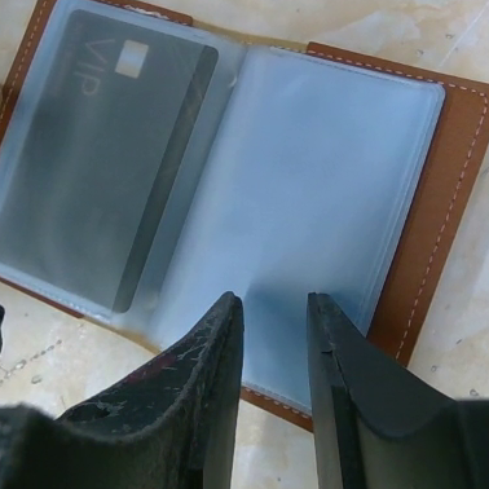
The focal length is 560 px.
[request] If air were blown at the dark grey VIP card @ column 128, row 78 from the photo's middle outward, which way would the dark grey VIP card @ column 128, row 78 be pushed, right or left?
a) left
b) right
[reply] a
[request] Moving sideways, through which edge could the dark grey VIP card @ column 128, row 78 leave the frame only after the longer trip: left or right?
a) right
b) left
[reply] a
